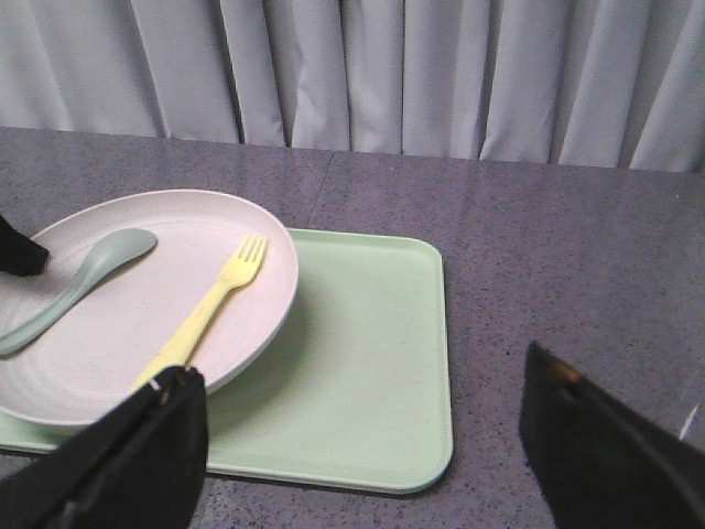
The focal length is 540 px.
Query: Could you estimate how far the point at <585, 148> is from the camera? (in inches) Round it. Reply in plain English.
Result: The estimated depth of the point at <585, 148> from the camera is 27 in.
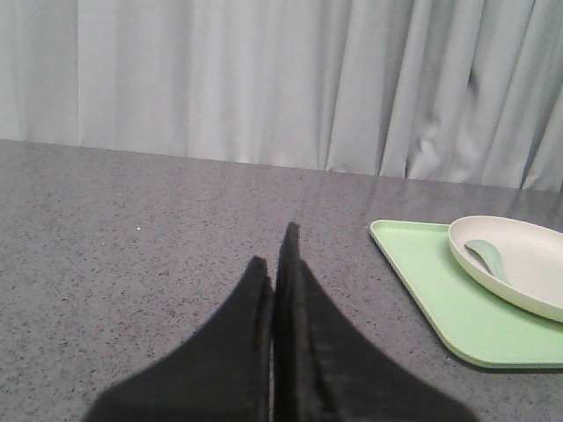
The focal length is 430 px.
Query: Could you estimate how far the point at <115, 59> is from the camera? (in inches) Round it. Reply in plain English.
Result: The estimated depth of the point at <115, 59> from the camera is 28 in.
